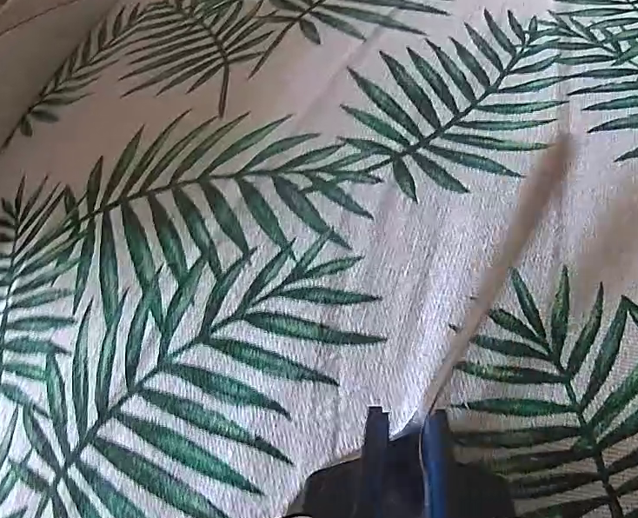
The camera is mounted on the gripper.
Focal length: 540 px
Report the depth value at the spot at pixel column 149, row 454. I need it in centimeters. 13.8 cm
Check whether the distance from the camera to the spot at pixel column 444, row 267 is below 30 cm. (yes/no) yes
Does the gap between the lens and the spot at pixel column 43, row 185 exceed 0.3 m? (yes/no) no
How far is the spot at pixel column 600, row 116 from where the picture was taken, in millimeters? 166 mm
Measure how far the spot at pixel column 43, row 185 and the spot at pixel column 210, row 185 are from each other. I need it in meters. 0.085 m
